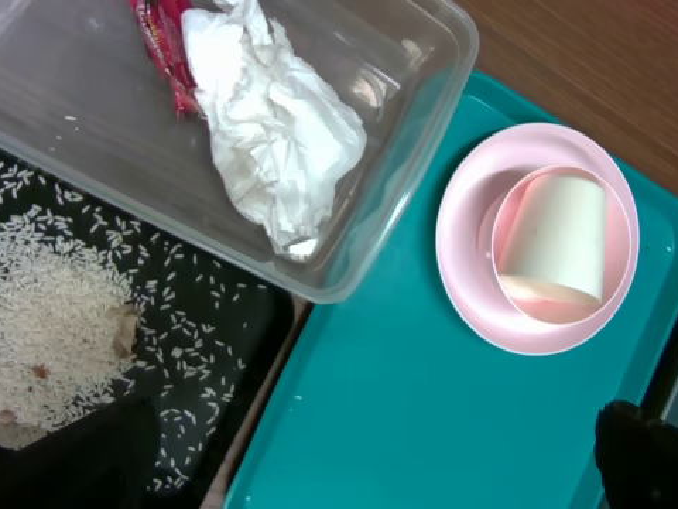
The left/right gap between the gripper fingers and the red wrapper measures 12.5 centimeters to the left.
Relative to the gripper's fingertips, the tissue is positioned 6.0 centimeters to the left, 1.1 centimeters up and 23.4 centimeters forward.
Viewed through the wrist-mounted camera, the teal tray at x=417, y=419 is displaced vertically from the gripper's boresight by 20.9 centimeters down.
